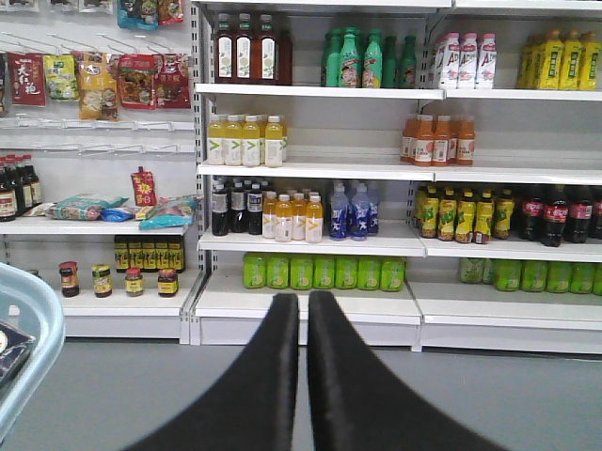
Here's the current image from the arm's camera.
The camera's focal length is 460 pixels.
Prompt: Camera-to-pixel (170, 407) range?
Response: 1.54 meters

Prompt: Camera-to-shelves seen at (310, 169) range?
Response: 1.74 meters

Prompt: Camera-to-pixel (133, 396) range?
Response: 1.59 meters

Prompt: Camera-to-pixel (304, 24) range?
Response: 1.71 meters

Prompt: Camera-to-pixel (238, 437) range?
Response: 0.06 meters

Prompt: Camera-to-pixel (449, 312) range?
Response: 1.85 meters

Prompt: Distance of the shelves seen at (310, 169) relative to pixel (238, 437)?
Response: 1.69 meters

